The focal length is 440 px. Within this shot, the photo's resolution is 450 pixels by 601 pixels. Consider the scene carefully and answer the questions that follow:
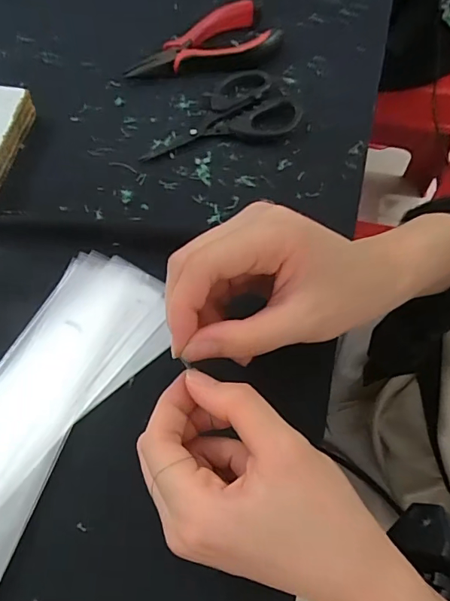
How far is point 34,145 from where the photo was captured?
32.6 centimetres

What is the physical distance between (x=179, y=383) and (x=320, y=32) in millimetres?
328

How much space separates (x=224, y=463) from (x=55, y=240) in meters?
0.169

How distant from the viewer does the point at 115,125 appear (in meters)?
0.333

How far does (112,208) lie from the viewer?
0.293m

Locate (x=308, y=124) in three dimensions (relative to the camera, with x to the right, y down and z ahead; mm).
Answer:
(54, -117, 342)

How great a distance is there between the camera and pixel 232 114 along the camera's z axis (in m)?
0.341

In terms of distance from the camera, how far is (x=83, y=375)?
0.230 metres

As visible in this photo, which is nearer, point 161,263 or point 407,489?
point 161,263

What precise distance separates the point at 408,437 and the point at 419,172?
1101 millimetres

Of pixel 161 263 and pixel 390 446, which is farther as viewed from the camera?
pixel 390 446

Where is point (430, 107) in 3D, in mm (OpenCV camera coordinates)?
(346, -323, 898)

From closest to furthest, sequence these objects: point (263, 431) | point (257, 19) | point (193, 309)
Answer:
point (263, 431) → point (193, 309) → point (257, 19)

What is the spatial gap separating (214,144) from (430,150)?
1152 millimetres

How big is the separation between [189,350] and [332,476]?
7.6 centimetres

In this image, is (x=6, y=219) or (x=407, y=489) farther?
(x=407, y=489)

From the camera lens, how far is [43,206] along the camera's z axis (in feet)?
0.955

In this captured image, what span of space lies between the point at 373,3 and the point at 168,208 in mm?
257

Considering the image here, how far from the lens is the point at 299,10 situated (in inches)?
16.11

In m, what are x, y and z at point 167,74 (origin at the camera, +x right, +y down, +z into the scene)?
(-0.045, -0.162, 0.357)

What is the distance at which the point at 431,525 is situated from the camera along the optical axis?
0.229 metres

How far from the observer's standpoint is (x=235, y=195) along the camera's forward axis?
1.001 feet

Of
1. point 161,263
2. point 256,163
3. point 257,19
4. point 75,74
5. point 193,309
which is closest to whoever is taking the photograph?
point 193,309
